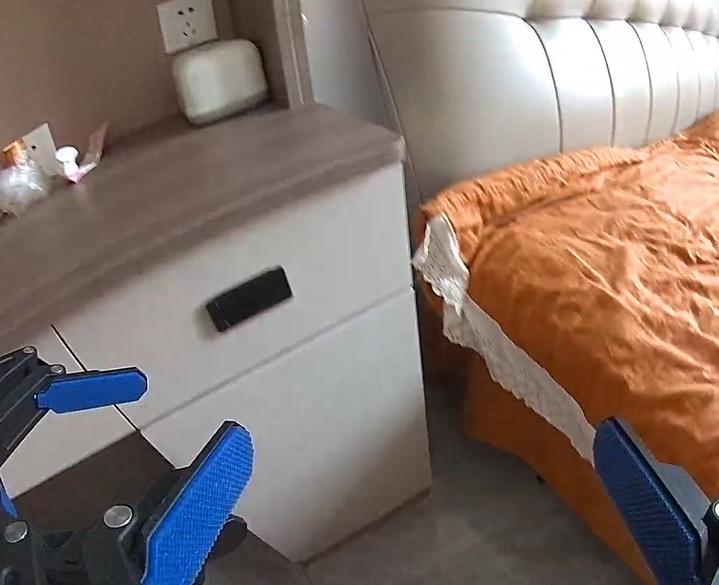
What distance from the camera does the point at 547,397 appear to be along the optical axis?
1.781 feet

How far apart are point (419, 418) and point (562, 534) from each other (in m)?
0.467

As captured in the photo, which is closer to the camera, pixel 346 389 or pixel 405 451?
pixel 346 389

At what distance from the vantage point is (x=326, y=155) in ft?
1.086

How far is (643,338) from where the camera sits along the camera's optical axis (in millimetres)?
455

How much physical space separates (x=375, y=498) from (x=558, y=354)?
0.411 metres

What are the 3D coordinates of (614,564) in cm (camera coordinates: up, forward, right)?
(-56.4, 62.6, 50.5)

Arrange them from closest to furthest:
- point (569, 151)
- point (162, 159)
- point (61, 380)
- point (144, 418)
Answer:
point (61, 380), point (144, 418), point (162, 159), point (569, 151)

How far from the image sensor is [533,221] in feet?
2.172

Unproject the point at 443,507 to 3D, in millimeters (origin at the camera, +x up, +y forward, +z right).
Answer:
(-464, 826, 171)

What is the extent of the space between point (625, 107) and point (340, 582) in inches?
46.60

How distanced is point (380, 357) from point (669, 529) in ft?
1.420

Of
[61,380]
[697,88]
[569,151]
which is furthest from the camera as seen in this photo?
[697,88]

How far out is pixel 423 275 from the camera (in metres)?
0.644

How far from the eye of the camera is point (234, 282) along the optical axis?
34.2 cm

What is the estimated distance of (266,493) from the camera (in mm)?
516

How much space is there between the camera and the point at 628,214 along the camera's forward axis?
645 millimetres

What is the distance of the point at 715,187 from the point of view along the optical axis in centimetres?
70.4

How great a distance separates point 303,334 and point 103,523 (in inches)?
13.46

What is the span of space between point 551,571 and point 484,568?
5.55 inches

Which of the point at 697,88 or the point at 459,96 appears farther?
the point at 697,88

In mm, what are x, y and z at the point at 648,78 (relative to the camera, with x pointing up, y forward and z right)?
(520, 738, 652)
